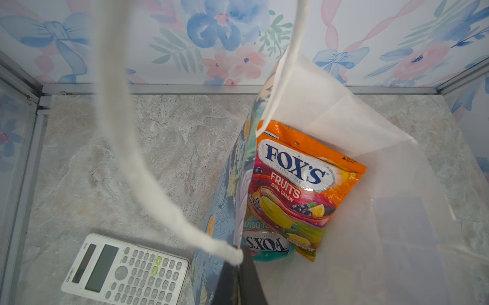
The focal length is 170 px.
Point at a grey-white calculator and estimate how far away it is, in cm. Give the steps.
Pixel: (119, 272)
Endpoints: (74, 261), (181, 290)
Apparent size = sqrt((181 - 74)**2 + (290 - 261)**2) = 111 px
True size ~ 17.0 cm
Distance from the camera = focal length * true size / apparent size = 170 * 17.0 / 111 = 26.0 cm
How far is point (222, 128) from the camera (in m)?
0.39
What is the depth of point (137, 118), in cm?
36.0
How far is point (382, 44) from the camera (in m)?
0.41
